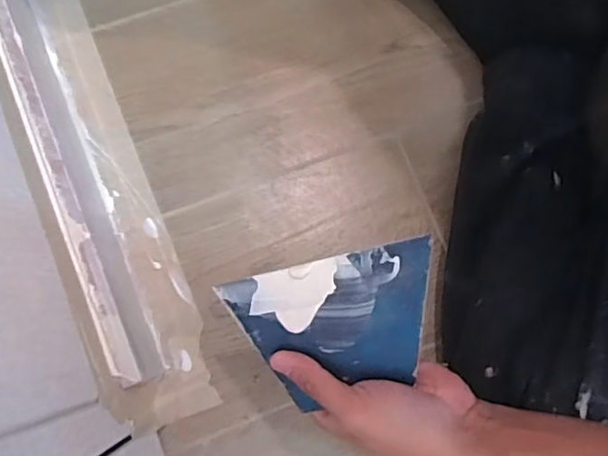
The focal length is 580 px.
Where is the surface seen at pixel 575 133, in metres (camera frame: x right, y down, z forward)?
(0.228, -0.079, 0.483)

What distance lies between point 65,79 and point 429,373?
0.426 metres

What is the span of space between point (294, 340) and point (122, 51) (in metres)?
0.351

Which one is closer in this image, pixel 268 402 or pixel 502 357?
pixel 502 357

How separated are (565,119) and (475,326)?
0.192m

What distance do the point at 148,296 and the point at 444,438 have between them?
28.8cm

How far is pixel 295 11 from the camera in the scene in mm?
589

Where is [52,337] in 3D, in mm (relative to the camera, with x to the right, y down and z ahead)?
(-152, 66, 347)

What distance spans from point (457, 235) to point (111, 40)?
380 millimetres

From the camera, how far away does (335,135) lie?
1.858 feet

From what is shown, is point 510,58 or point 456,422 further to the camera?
point 510,58

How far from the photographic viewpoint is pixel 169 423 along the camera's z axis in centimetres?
49.7

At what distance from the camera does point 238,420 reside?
50.5 cm

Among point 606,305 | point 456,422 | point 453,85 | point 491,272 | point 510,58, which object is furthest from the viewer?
point 453,85

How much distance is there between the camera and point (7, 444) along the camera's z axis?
247 millimetres

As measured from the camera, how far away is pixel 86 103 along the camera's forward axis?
0.546 meters

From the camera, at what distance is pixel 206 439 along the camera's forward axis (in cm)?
49.9

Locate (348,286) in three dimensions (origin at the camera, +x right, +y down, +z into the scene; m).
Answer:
(0.029, 0.038, 0.379)

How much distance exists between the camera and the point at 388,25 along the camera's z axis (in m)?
0.587

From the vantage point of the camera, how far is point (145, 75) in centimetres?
56.1

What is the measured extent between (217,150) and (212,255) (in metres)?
0.103

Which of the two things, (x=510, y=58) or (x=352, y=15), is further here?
(x=352, y=15)

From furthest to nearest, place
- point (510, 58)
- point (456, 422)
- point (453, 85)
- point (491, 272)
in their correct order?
point (453, 85) > point (510, 58) > point (491, 272) > point (456, 422)
